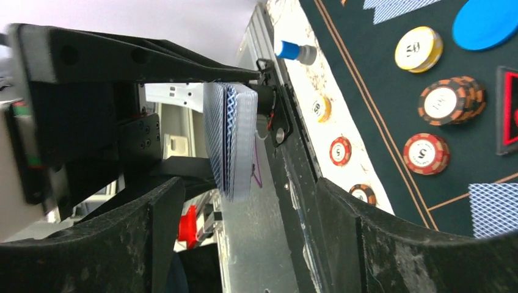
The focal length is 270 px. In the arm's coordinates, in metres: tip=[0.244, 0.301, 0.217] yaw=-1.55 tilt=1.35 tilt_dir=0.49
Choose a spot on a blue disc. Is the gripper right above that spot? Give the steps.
Blue disc: pixel (486, 19)
Where the gripper would land: (251, 181)
Gap right in the picture ≈ 0.044 m
Gap up in the picture ≈ 0.134 m
Picture right, in the arm's axes = (cos(yaw), sin(yaw)) = (cos(-1.55), sin(-1.55)) = (0.021, -1.000)
Picture up, in the arm's axes = (-sin(yaw), cos(yaw)) = (1.000, 0.021)
Move = gap right × picture right + gap up × picture up = 0.044 × (0.021, -1.000) + 0.134 × (1.000, 0.021) = (0.135, -0.041) m
Target = tip + move = (0.244, 0.301) + (0.135, -0.041) = (0.379, 0.260) m
Length of the move = √(0.135² + (-0.041)²) = 0.141 m
Lined up (within 0.02 m)? 0.141 ≥ 0.02, so no
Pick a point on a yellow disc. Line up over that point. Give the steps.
Yellow disc: pixel (416, 44)
Where the gripper would land: (251, 181)
Gap right in the picture ≈ -0.009 m, after correcting for the viewing angle (in raw pixels, the point is right of the landing spot)
Gap up in the picture ≈ 0.139 m
Picture right, in the arm's axes = (cos(yaw), sin(yaw)) = (cos(-1.55), sin(-1.55)) = (0.021, -1.000)
Picture up, in the arm's axes = (-sin(yaw), cos(yaw)) = (1.000, 0.021)
Move = gap right × picture right + gap up × picture up = -0.009 × (0.021, -1.000) + 0.139 × (1.000, 0.021) = (0.139, 0.012) m
Target = tip + move = (0.244, 0.301) + (0.139, 0.012) = (0.383, 0.313) m
Length of the move = √(0.139² + 0.012²) = 0.140 m
Already lined up (within 0.02 m)? 0.140 ≥ 0.02, so no
